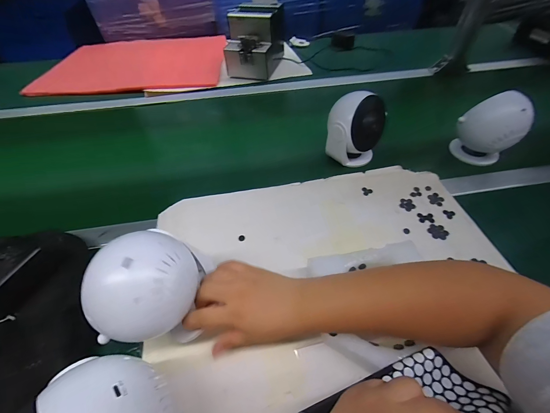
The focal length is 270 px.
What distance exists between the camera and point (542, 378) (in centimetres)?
19.3

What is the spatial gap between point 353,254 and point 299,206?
0.451 ft

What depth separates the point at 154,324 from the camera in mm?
254

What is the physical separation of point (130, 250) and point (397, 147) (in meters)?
1.292

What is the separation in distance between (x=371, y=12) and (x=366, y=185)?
0.975 m

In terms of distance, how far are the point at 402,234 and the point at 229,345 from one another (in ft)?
0.987

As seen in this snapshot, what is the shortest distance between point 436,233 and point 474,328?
0.197m

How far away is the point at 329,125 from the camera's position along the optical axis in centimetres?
49.8

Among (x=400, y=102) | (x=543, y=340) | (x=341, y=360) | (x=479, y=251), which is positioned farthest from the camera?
(x=400, y=102)

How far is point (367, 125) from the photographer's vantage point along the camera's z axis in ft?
1.553

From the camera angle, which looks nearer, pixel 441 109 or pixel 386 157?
pixel 441 109

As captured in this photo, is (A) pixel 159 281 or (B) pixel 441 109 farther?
(B) pixel 441 109

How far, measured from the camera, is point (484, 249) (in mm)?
389

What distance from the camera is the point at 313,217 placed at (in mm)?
452

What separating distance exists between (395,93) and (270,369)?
4.063ft

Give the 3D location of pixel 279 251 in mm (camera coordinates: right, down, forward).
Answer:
(6, 69, 411)

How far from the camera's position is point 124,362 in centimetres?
23.0

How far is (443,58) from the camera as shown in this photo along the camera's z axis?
2.610ft

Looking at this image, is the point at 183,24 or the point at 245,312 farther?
the point at 183,24

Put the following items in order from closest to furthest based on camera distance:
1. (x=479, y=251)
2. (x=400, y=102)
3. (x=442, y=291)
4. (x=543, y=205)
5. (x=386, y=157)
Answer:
(x=442, y=291)
(x=479, y=251)
(x=543, y=205)
(x=400, y=102)
(x=386, y=157)

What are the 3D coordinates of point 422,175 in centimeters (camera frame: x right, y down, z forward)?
(27.2, -5.7, 49.4)

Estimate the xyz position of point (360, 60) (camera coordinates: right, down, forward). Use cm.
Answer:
(27.4, -47.0, 86.1)

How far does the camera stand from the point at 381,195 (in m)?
0.468
